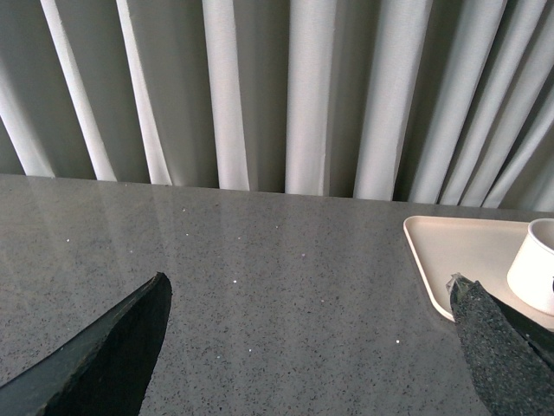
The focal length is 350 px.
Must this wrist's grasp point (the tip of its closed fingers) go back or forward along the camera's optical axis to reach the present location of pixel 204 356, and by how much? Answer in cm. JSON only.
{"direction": "forward", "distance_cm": 25.3}

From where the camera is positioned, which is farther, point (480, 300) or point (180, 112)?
point (180, 112)

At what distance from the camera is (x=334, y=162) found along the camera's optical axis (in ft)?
2.106

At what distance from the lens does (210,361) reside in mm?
350

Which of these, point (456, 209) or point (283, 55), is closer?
point (283, 55)

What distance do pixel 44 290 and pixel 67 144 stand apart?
1.287 ft

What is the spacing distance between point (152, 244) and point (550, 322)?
1.730 feet

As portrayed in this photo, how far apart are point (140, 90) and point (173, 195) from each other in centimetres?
19.2

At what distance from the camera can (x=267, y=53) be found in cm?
56.2

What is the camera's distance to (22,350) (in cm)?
36.1

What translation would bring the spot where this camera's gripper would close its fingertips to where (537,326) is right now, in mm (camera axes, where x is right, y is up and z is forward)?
(49, -4, -25)

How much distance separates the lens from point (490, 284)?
0.453 metres

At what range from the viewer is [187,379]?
0.333 metres

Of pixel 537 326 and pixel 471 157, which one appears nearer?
pixel 537 326

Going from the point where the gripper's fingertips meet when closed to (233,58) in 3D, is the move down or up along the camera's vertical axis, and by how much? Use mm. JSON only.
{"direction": "up", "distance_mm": 258}

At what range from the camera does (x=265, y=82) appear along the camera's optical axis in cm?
58.4

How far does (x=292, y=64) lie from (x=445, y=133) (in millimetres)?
271

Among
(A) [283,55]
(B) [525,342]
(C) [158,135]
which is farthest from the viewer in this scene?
(C) [158,135]

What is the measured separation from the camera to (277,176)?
2.283 feet

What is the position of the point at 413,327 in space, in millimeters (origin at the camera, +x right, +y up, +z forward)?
(157, -131, 395)

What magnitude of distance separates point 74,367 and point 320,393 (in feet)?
1.007

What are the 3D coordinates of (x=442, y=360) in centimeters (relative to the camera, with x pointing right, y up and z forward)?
(17.3, -15.4, 35.7)

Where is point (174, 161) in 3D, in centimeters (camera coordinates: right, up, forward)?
(-19.4, 9.8, 65.7)

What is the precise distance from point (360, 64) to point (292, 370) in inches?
18.25

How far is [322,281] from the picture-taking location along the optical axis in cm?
45.9

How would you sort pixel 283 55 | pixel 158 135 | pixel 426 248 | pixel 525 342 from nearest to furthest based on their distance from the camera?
pixel 525 342 < pixel 426 248 < pixel 283 55 < pixel 158 135

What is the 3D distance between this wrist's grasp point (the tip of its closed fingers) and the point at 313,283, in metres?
0.361
